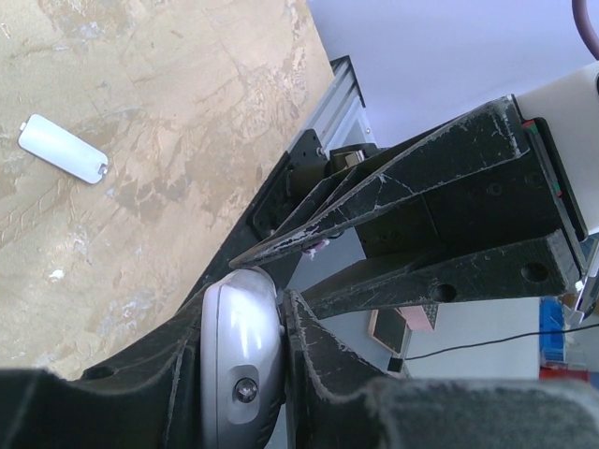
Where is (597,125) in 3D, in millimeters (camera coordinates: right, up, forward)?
(102, 34, 143)

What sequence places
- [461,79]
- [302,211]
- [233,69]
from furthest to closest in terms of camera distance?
[461,79] > [233,69] > [302,211]

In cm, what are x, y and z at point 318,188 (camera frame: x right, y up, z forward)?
(1.0, 1.9, 21.5)

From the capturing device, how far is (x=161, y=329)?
0.318ft

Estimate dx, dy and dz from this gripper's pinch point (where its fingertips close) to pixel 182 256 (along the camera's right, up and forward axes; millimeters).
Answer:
(-95, -5, 231)

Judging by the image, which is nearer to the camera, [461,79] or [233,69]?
[233,69]

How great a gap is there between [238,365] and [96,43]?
1.056ft

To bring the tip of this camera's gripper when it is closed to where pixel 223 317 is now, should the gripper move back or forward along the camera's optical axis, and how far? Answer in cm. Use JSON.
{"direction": "back", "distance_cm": 5.7}

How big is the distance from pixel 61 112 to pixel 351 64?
1.762 ft

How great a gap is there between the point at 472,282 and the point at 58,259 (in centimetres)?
27.0

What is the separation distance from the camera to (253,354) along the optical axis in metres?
0.089

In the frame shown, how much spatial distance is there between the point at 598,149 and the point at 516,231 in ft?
0.125

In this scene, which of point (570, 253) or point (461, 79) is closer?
point (570, 253)

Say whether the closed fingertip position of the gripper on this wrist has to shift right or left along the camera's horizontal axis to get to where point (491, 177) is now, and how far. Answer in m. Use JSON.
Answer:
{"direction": "right", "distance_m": 0.091}

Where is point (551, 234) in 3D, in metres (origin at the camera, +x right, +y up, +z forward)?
(0.089, -0.004, 0.147)

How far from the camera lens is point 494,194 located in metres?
0.161

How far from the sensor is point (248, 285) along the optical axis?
97 millimetres

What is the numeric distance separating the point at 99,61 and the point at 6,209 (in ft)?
0.458

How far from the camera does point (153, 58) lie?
0.358 m

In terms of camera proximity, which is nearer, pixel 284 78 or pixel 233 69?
pixel 233 69

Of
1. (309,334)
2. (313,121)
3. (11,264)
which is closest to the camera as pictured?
(309,334)

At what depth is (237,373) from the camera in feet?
0.287

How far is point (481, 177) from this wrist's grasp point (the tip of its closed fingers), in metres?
0.100

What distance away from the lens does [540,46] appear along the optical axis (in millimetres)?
589

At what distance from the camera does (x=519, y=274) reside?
0.496 ft

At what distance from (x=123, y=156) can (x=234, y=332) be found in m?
0.286

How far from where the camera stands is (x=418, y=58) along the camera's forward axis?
0.658m
